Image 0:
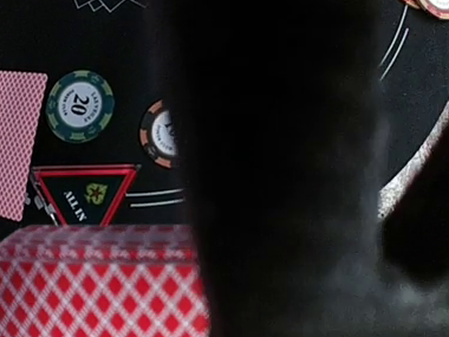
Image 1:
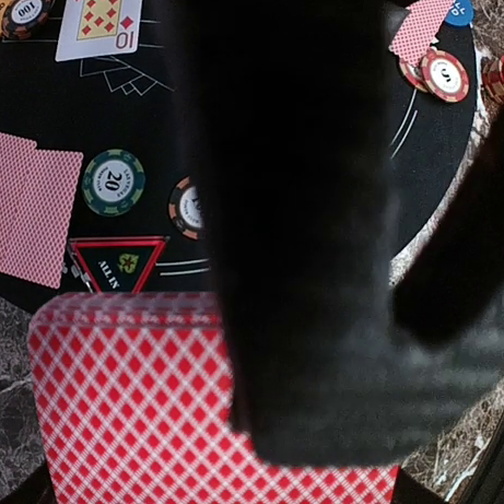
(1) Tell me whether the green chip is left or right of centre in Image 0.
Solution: Left.
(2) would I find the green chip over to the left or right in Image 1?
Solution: Left.
